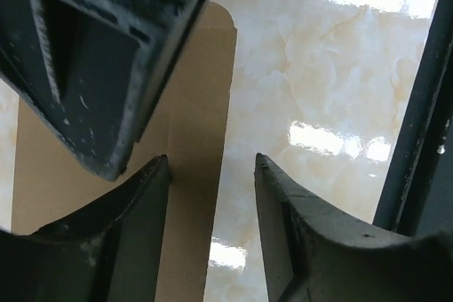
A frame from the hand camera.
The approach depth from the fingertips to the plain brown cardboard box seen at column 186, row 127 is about 1.4 centimeters.
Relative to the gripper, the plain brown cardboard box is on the left.
